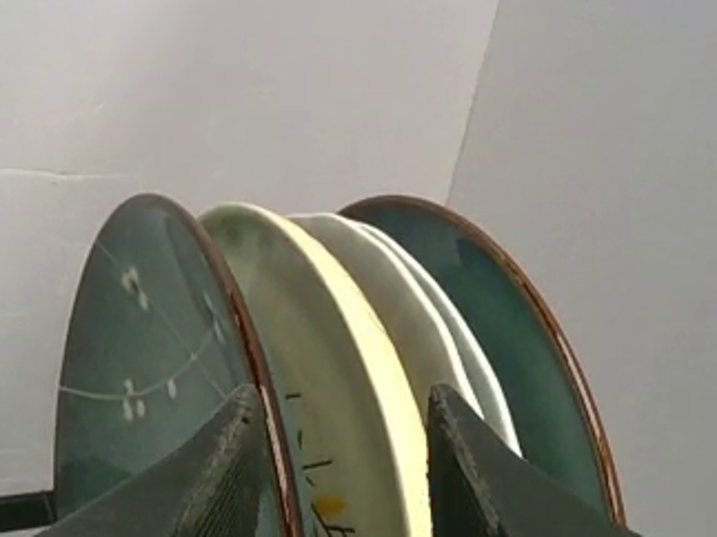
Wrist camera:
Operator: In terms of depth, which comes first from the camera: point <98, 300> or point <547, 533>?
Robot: Point <547, 533>, by the look of it.
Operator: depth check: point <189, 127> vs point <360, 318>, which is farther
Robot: Point <189, 127> is farther.
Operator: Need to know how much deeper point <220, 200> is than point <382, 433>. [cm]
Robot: Point <220, 200> sits 33.7 cm further back.
